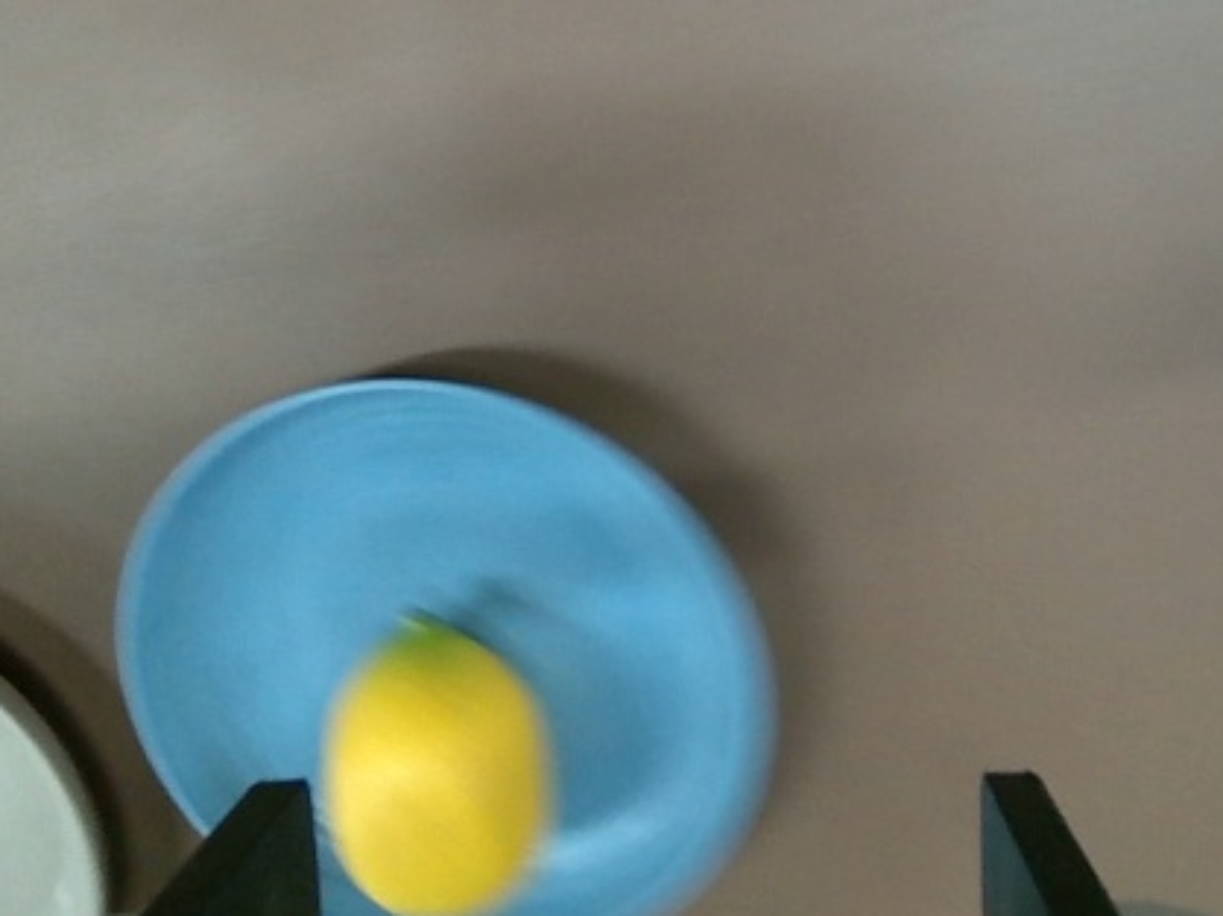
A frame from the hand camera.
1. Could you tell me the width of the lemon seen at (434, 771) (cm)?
~7.1 centimeters.
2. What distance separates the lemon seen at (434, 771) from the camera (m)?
~0.302 meters.
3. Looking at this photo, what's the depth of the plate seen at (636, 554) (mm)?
~334 millimeters.
